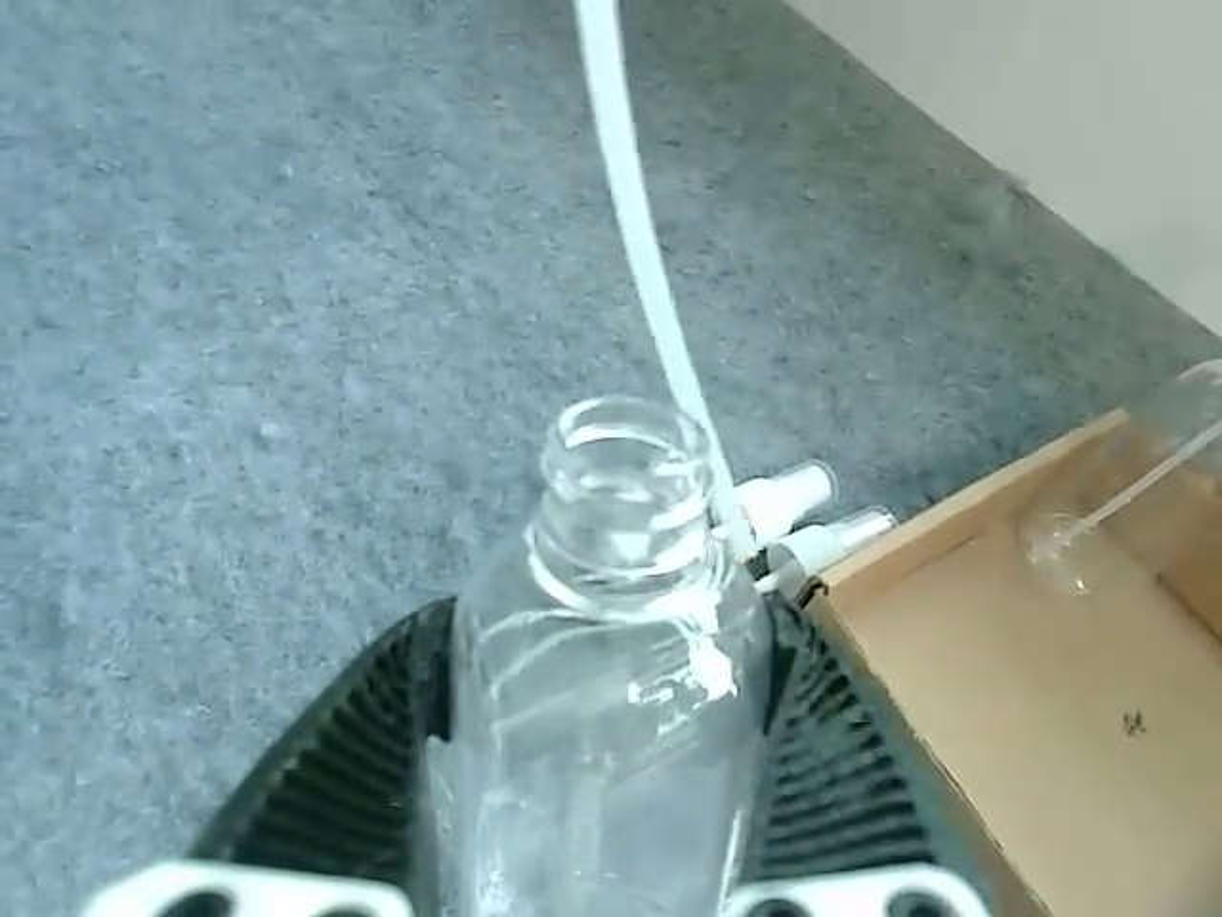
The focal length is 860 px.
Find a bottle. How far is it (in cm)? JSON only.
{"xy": [613, 631], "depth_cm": 11.4}
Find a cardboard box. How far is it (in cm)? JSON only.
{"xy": [1062, 715], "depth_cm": 27.5}
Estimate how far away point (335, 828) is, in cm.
8.4
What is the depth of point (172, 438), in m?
0.273
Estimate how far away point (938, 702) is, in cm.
26.9
